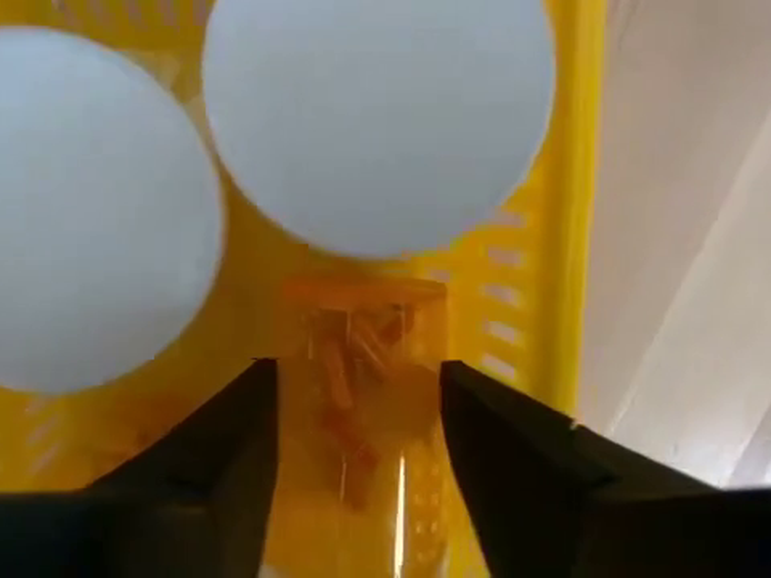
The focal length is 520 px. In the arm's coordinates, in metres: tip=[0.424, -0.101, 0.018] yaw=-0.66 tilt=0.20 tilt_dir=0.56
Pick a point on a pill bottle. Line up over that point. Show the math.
Pill bottle: at (360, 400)
Spot straight below the gripper: (367, 379)
Offset right in the image ~ -0.004 m
Offset up in the image ~ 0.001 m
Image right, in the arm's axes = (cos(yaw), sin(yaw)) = (cos(-0.66), sin(-0.66)) = (0.790, -0.613)
Image up, in the arm's axes = (-sin(yaw), cos(yaw)) = (0.613, 0.790)
Move = offset right * image right + offset up * image up = -0.004 * (0.790, -0.613) + 0.001 * (0.613, 0.790) = (-0.003, 0.003) m
Goal = tip + move = (0.424, -0.101) + (-0.003, 0.003) = (0.421, -0.098) m
Length of the move = sqrt((-0.003)**2 + 0.003**2) = 0.004 m
Lined up to begin with (within 0.02 m)? 0.004 < 0.02, so yes
